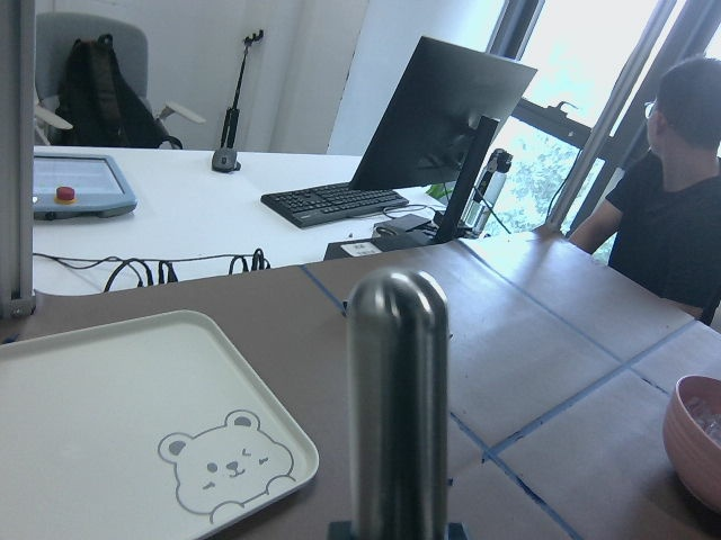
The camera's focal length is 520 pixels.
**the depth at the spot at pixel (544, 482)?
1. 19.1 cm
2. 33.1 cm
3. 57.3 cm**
3

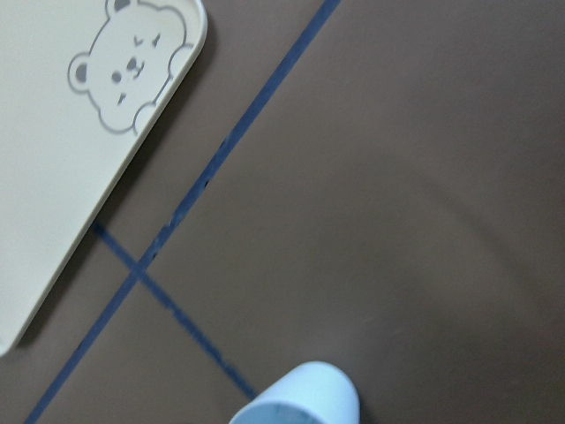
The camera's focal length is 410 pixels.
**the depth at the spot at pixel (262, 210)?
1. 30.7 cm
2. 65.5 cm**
1

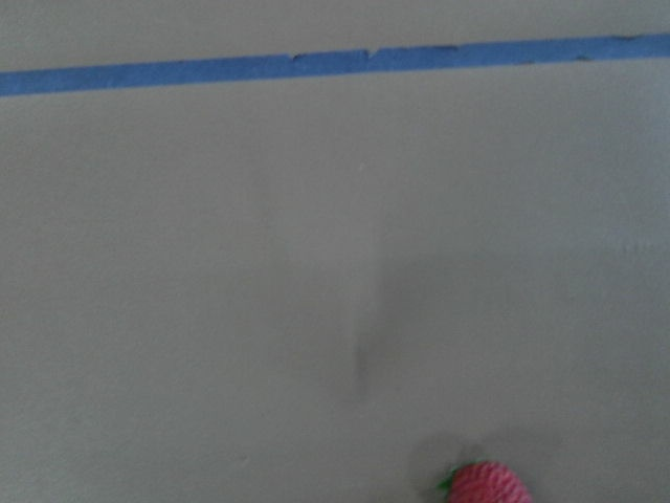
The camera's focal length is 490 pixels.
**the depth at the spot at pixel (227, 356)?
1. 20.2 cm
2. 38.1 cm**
1

